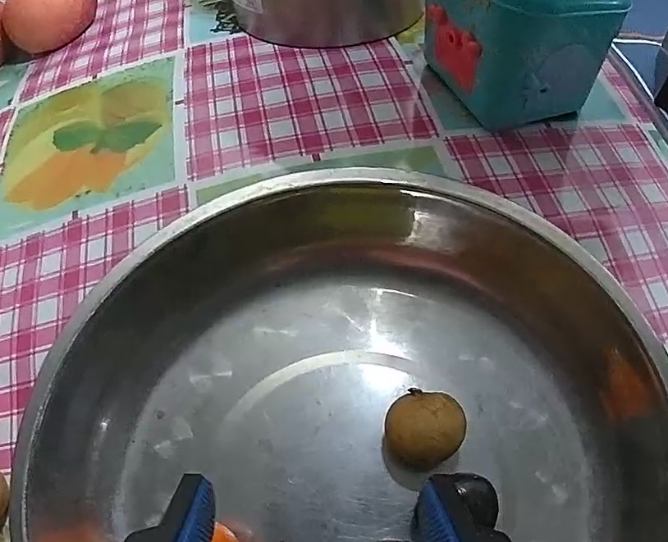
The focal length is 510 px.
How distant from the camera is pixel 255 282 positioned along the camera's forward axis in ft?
0.64

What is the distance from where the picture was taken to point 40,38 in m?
0.30

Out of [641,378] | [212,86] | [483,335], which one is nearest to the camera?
[641,378]

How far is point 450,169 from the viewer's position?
0.754 feet

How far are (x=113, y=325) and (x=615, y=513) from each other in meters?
0.20

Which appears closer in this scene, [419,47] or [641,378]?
[641,378]

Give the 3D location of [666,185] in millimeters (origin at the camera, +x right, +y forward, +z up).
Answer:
(175, 223, 53)

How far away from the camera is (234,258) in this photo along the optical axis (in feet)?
0.63

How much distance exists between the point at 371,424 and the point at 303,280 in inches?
2.45

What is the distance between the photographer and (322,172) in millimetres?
187

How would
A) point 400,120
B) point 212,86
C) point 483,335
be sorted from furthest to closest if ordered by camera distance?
1. point 212,86
2. point 400,120
3. point 483,335

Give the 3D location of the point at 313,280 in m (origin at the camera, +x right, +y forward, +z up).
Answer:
(-0.008, 0.199, -0.004)

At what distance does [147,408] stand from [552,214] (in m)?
0.19

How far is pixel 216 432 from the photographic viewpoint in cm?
17.6

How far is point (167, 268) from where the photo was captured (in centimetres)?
18.0

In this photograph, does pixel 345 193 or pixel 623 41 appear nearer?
pixel 345 193

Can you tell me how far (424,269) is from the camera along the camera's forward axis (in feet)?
0.64

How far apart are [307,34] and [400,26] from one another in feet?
0.19

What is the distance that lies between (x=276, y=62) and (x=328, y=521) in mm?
244

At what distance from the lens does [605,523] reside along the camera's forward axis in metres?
0.14

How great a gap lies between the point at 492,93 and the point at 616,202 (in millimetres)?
79

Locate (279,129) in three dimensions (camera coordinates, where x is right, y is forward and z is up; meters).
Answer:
(-0.027, 0.247, 0.072)
